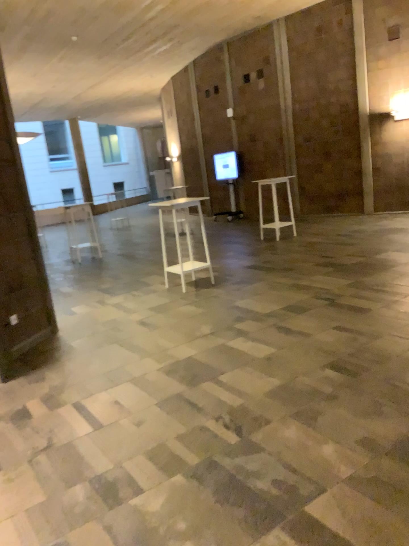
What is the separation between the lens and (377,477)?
84.5 inches

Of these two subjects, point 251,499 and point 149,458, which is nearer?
point 251,499

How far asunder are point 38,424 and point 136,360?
3.46ft

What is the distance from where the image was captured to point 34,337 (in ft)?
14.8

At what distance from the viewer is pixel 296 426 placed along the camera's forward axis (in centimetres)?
263

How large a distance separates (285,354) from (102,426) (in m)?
1.52

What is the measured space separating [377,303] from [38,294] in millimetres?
3453

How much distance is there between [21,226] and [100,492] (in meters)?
3.14

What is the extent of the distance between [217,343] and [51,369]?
1.48 metres

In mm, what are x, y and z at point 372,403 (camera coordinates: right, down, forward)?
(1026, 824, 2756)

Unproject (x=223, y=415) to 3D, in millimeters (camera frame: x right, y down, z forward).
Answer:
(126, 933, 2854)

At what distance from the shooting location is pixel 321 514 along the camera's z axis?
6.48 feet

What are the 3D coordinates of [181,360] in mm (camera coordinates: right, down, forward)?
(-188, 782, 3812)

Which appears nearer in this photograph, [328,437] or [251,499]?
[251,499]

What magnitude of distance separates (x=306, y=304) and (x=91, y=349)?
7.26 ft

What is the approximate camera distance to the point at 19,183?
4.76 m

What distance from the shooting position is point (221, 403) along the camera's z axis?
3014 millimetres

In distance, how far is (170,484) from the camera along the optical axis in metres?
2.29

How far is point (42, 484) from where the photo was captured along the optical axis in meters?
2.42

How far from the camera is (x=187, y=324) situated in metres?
4.71
